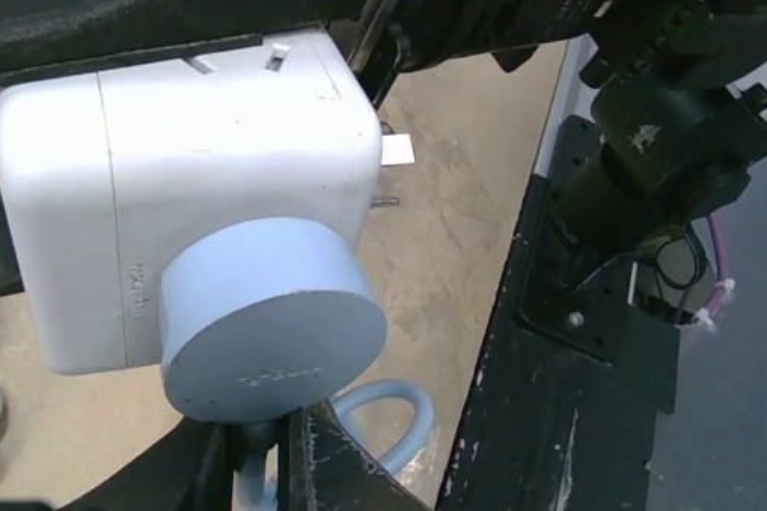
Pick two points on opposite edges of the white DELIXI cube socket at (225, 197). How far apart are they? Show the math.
True span ≈ 5.8 cm
Opposite edges: (13, 239), (379, 167)
Span in the image = sqrt((379 - 13)^2 + (239 - 167)^2) = 373 px
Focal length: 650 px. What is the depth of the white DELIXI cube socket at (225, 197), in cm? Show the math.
Depth = focal length * true span / span in the image = 650 * 5.8 / 373 = 10.1 cm
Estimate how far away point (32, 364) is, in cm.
33.1
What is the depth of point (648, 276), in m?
0.438
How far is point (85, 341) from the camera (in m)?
0.114
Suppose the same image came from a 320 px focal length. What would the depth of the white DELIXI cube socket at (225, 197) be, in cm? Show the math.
Depth = focal length * true span / span in the image = 320 * 5.8 / 373 = 5.0 cm
